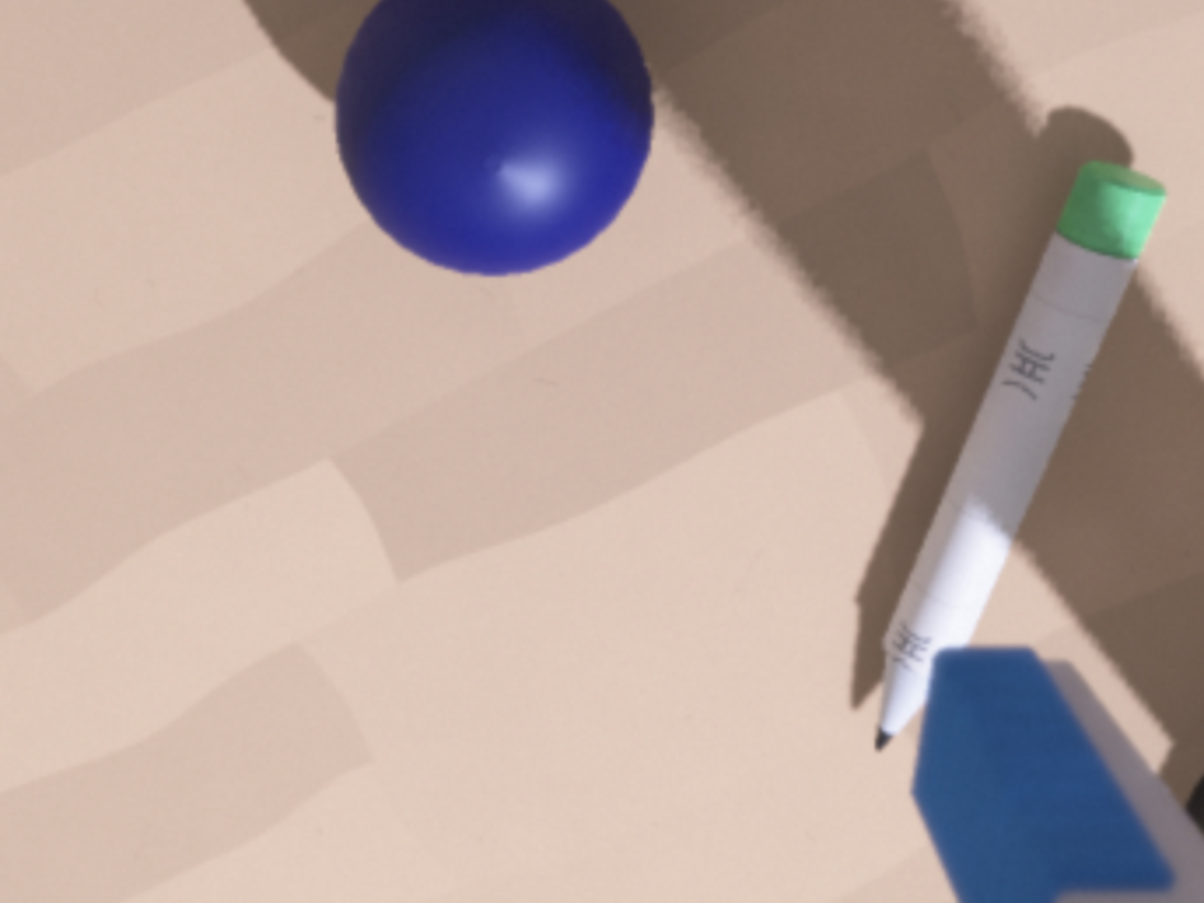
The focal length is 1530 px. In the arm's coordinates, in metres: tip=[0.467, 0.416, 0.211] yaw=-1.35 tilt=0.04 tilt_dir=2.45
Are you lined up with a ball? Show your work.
Ball: pixel (495, 113)
Where the gripper would land: (460, 140)
Gap right in the image ≈ 0.006 m
Gap up in the image ≈ 0.004 m
Image right, in the arm's axes = (cos(yaw), sin(yaw)) = (cos(-1.35), sin(-1.35)) = (0.219, -0.976)
Image up, in the arm's axes = (-sin(yaw), cos(yaw)) = (0.976, 0.219)
Move = gap right · image right + gap up · image up = 0.006 · (0.219, -0.976) + 0.004 · (0.976, 0.219) = (0.005, -0.005) m
New position = tip + move = (0.467, 0.416) + (0.005, -0.005) = (0.472, 0.411) m
Distance to move = √(0.005² + (-0.005)²) = 0.007 m
Lined up (within 0.02 m)? 0.007 < 0.02, so yes
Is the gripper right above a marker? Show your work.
Marker: pixel (1016, 425)
Where the gripper would land: (460, 140)
Gap right in the image ≈ 0.113 m
Gap up in the image ≈ -0.071 m
Image right, in the arm's axes = (cos(yaw), sin(yaw)) = (cos(-1.35), sin(-1.35)) = (0.219, -0.976)
Image up, in the arm's axes = (-sin(yaw), cos(yaw)) = (0.976, 0.219)
Move = gap right · image right + gap up · image up = 0.113 · (0.219, -0.976) + (-0.071) · (0.976, 0.219) = (-0.045, -0.126) m
New position = tip + move = (0.467, 0.416) + (-0.045, -0.126) = (0.422, 0.290) m
Distance to move = √((-0.045)² + (-0.126)²) = 0.134 m
Lined up (within 0.02 m)? 0.134 ≥ 0.02, so no
